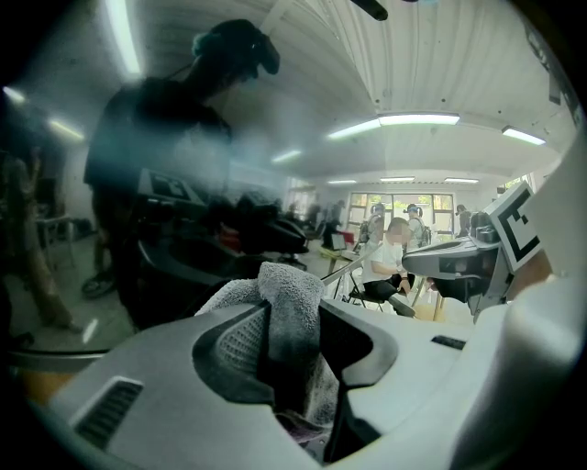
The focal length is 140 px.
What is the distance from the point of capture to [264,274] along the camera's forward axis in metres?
0.105

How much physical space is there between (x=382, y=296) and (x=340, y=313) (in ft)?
5.122

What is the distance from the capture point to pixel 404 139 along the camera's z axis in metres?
2.131

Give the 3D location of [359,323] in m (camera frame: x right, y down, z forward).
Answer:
(0.041, 0.055, 0.071)

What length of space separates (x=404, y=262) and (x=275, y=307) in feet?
0.634

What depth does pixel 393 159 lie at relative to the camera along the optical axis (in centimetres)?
289.9

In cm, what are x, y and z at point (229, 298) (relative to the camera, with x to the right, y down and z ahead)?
(-5.1, 5.4, 10.2)

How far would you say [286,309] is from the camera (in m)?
0.092

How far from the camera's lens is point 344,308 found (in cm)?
9.1

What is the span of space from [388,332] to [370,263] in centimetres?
152.3

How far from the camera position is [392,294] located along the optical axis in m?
1.154

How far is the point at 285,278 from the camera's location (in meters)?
0.101

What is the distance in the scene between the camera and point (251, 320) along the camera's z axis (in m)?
0.080

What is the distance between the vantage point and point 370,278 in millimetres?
1359

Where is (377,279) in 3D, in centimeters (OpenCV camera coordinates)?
(90.8, 49.4, 131.5)

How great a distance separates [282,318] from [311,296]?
1.01 inches
